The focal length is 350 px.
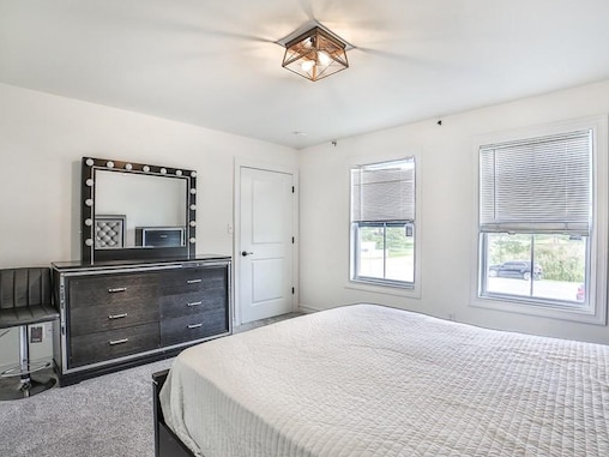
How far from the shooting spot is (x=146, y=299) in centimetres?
317

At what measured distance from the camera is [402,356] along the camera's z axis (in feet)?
5.44

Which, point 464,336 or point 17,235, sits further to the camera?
point 17,235

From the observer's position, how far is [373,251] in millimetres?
4411

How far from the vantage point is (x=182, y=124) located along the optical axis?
155 inches

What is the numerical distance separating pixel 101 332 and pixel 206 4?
2620 millimetres

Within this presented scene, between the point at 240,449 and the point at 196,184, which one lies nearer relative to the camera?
the point at 240,449

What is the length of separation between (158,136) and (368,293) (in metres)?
3.06

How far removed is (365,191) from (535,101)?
1.95 metres

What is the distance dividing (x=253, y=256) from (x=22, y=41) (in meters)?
3.12

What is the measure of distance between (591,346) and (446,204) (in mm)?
2070

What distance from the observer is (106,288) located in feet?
9.63

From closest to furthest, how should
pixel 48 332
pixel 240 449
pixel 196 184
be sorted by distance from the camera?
1. pixel 240 449
2. pixel 48 332
3. pixel 196 184

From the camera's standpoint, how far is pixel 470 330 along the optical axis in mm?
2087

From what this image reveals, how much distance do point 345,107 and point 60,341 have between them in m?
3.22

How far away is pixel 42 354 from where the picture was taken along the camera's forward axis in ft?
10.1

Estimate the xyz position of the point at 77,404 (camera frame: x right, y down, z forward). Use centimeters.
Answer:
(-162, 126, 245)

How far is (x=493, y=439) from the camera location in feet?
3.27

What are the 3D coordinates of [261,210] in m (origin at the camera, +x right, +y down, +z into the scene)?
(-0.58, -0.25, 4.72)

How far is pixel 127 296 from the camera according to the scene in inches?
120

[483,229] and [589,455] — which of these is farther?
[483,229]

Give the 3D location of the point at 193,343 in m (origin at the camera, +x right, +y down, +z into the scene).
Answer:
(-1.12, 1.16, 3.48)

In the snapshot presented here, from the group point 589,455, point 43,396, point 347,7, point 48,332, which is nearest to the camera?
point 589,455
